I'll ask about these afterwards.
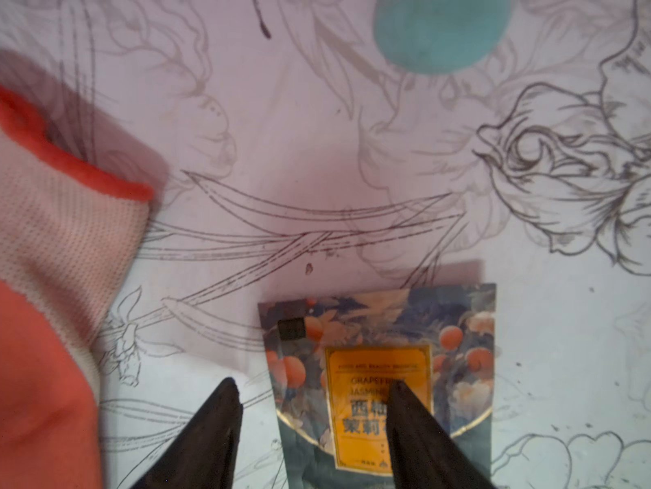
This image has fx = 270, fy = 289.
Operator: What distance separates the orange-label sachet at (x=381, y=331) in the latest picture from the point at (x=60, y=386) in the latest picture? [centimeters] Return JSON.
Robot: {"estimate_cm": 11.7}
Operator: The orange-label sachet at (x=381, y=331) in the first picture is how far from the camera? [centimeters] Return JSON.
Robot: {"estimate_cm": 9.6}
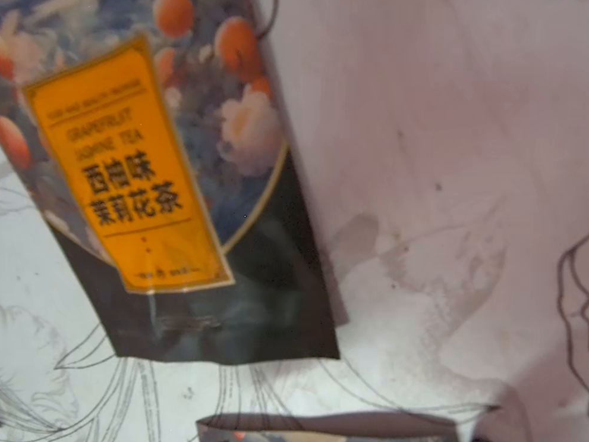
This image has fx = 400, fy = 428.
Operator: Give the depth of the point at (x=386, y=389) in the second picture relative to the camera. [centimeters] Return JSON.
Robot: {"estimate_cm": 9.2}
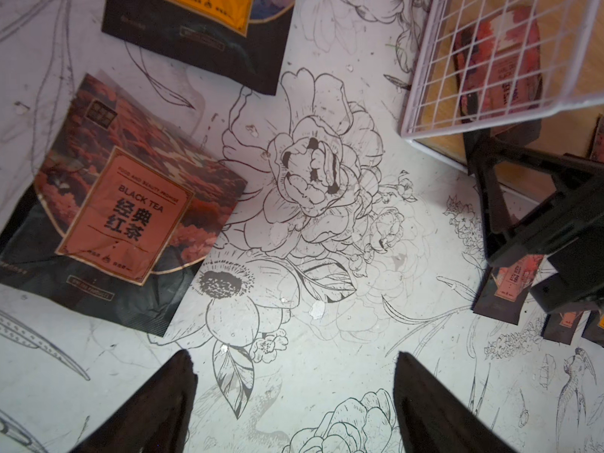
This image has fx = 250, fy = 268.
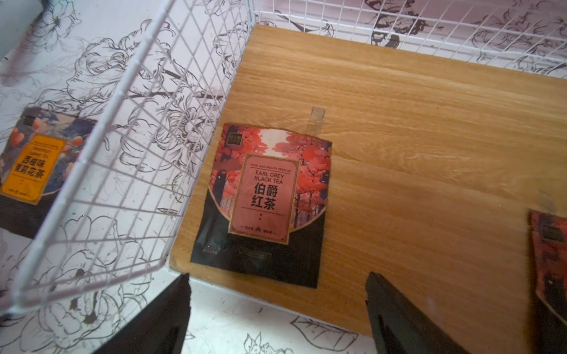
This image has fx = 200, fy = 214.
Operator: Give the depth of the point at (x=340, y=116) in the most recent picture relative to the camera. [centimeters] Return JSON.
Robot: {"estimate_cm": 14.6}
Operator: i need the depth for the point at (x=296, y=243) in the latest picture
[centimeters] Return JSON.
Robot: {"estimate_cm": 12.2}
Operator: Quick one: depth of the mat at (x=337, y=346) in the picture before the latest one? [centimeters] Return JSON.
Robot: {"estimate_cm": 18.1}
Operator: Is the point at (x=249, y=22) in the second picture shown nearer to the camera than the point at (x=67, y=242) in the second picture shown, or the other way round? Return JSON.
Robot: {"estimate": "point at (x=249, y=22) in the second picture shown"}
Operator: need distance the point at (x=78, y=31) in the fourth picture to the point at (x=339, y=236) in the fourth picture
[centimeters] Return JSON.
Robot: {"estimate_cm": 29.6}
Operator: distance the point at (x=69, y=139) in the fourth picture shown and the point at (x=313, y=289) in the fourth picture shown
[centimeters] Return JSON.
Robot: {"estimate_cm": 21.7}
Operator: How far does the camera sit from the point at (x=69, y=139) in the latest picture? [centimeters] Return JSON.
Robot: {"estimate_cm": 16.3}
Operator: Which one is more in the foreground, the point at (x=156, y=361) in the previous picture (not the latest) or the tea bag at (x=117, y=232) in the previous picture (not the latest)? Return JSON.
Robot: {"estimate": "tea bag at (x=117, y=232) in the previous picture (not the latest)"}
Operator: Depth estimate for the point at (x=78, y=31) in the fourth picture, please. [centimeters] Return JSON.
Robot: {"estimate_cm": 19.5}
